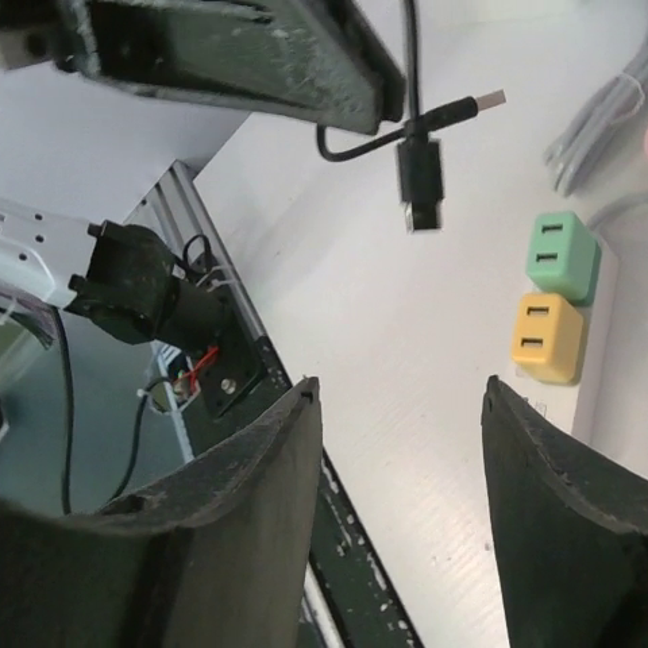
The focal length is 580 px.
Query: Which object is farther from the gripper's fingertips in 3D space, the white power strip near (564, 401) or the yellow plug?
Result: the white power strip
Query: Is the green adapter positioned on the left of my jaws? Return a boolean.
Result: false
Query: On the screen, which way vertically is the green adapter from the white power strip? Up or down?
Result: up
